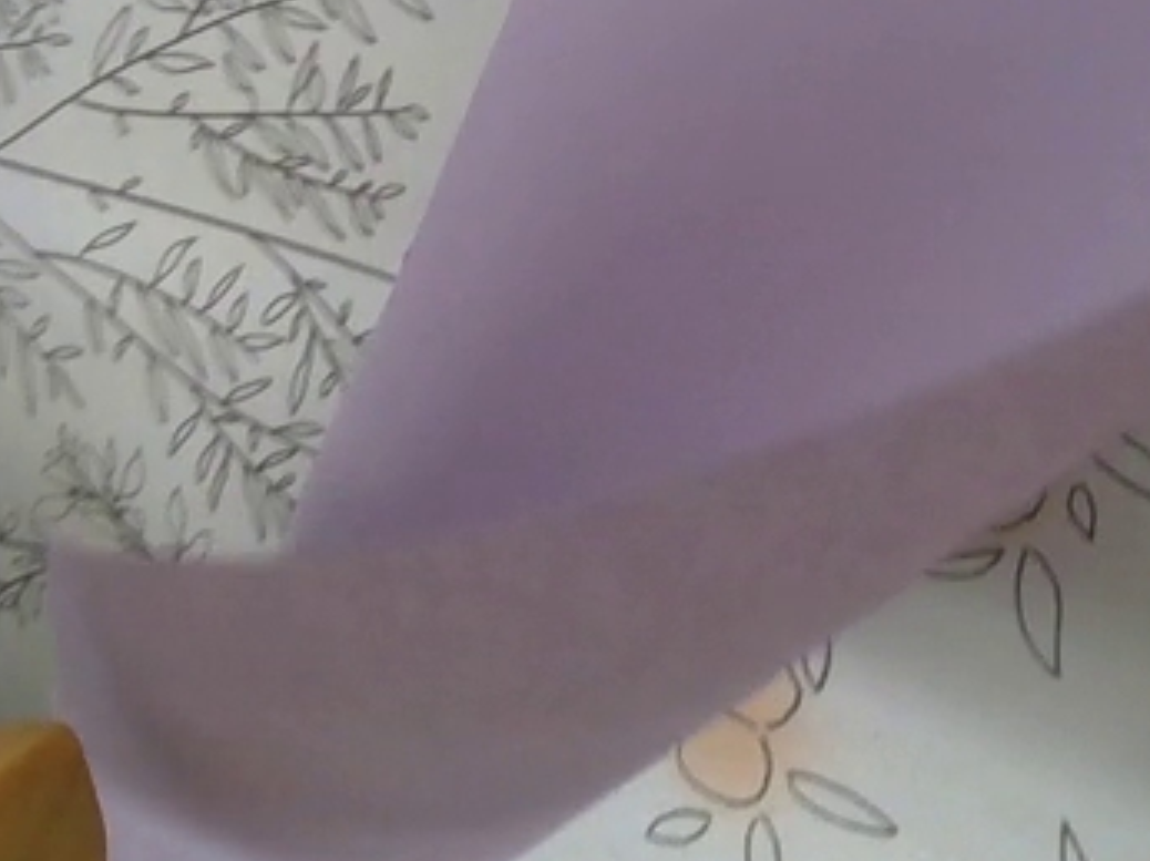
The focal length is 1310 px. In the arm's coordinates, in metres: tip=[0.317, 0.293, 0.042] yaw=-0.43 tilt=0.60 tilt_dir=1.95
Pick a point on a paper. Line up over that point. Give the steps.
Paper: pixel (832, 380)
Where the gripper would land: (810, 673)
Offset right in the picture ≈ 0.003 m
Offset up in the picture ≈ 0.027 m
Picture right, in the arm's axes = (cos(yaw), sin(yaw)) = (cos(-0.43), sin(-0.43)) = (0.909, -0.417)
Picture up, in the arm's axes = (-sin(yaw), cos(yaw)) = (0.417, 0.909)
Move = offset right · picture right + offset up · picture up = 0.003 · (0.909, -0.417) + 0.027 · (0.417, 0.909) = (0.014, 0.023) m
Target = tip + move = (0.317, 0.293) + (0.014, 0.023) = (0.331, 0.316) m
Distance to move = √(0.014² + 0.023²) = 0.027 m
Lined up before moving (within 0.02 m)? 0.027 ≥ 0.02, so no
